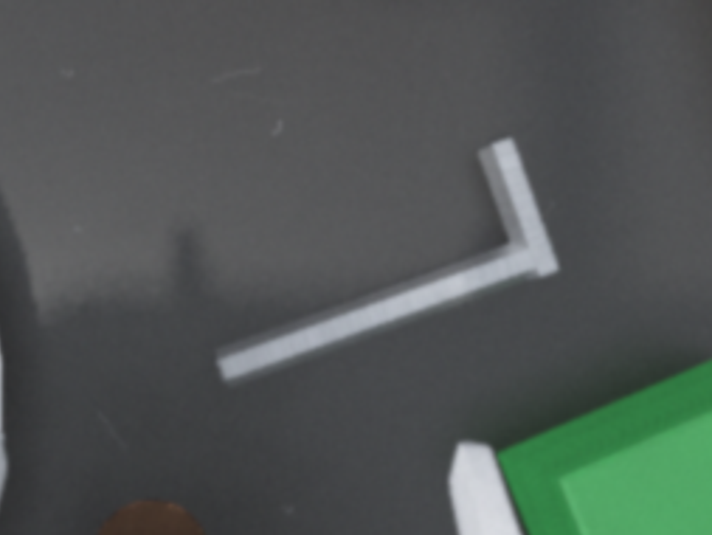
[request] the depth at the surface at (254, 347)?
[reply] 7.1 in
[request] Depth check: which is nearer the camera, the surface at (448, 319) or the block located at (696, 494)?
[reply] the block located at (696, 494)
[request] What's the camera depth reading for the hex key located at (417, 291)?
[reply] 7.4 in
